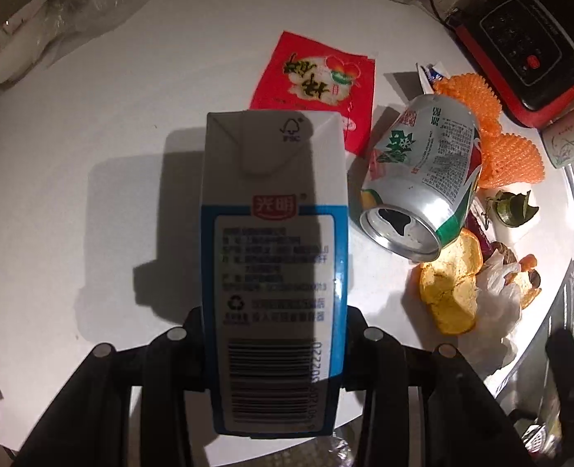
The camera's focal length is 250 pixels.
Of the point at (417, 43) and the point at (333, 83), nearest the camera position is the point at (333, 83).
Of the point at (313, 323) and the point at (167, 248), nearest the camera position is the point at (313, 323).
Of the point at (138, 369) and the point at (92, 280), nearest the camera position is the point at (138, 369).
